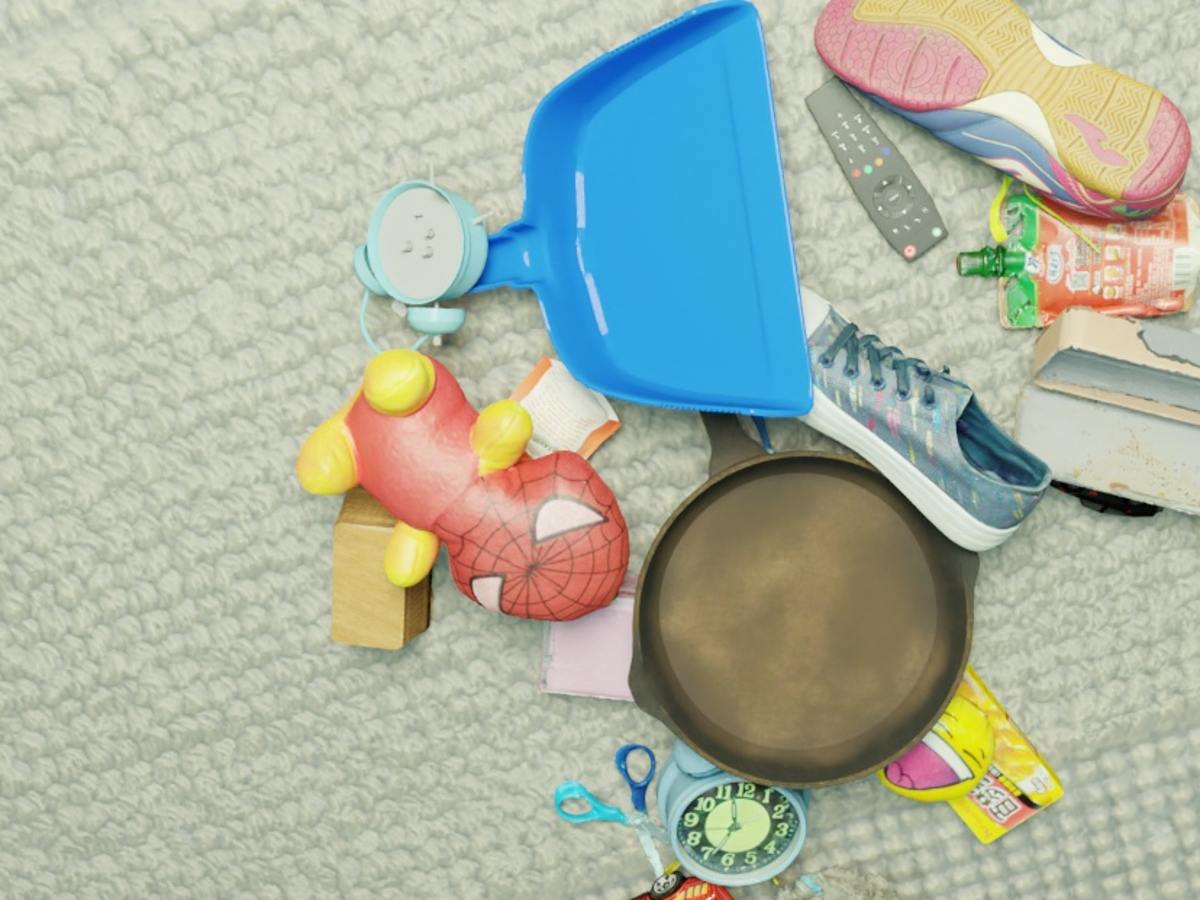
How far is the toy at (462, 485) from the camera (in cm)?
85.5
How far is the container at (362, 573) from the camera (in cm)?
92.2
